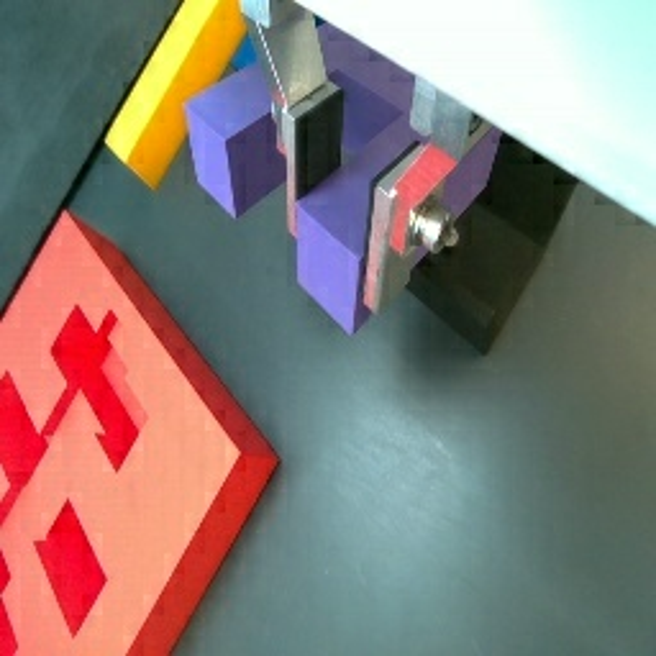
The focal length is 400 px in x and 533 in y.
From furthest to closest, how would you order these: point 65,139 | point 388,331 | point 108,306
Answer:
point 65,139
point 108,306
point 388,331

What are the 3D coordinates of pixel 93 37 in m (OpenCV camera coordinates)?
(-0.221, -0.215, 0.388)

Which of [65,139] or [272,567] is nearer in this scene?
[272,567]

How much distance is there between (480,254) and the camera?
245mm

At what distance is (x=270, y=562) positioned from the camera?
0.849ft

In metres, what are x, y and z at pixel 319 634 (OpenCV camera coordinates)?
(-0.001, 0.137, 0.239)

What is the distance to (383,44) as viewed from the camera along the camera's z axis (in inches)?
3.20

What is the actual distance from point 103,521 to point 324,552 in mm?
138

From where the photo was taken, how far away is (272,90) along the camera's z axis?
0.451ft

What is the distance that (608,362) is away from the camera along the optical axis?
0.21m

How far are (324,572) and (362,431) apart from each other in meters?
0.07

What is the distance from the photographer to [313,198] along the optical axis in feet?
0.50

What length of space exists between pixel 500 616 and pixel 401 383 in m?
0.11

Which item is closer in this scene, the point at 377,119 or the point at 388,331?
the point at 377,119

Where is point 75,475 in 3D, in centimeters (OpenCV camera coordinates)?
(-16.2, 7.2, 26.3)

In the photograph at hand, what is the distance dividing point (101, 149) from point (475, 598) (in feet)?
1.46

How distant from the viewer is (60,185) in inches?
15.84

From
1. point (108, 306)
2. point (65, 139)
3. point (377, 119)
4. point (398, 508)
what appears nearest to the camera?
point (377, 119)

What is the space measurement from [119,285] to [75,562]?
148mm

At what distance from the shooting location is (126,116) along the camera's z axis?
0.35 metres

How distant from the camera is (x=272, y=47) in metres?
0.12

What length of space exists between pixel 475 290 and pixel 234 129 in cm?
15.5

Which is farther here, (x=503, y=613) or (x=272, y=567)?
(x=272, y=567)
